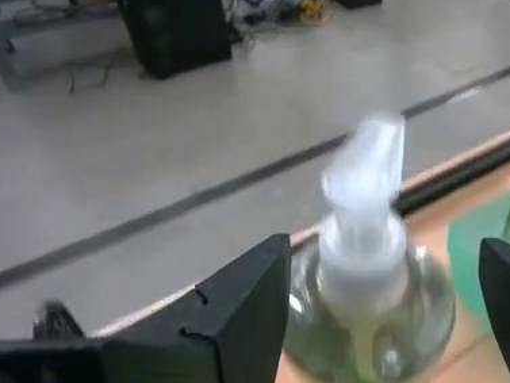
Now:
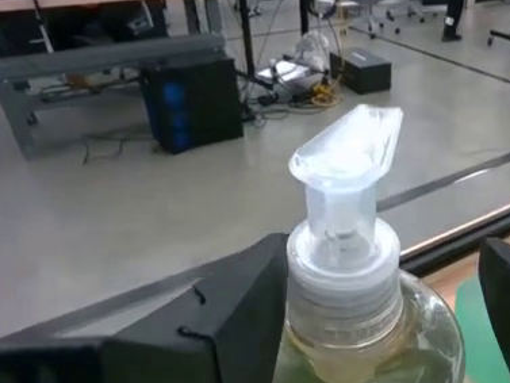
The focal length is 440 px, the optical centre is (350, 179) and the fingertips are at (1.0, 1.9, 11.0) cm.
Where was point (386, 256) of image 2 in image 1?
[395, 243]
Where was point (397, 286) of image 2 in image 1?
[403, 263]
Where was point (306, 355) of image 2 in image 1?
[332, 314]
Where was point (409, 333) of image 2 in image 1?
[412, 295]
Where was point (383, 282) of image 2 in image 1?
[394, 265]
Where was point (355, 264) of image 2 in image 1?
[371, 255]
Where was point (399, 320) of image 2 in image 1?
[405, 287]
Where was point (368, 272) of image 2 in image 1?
[382, 259]
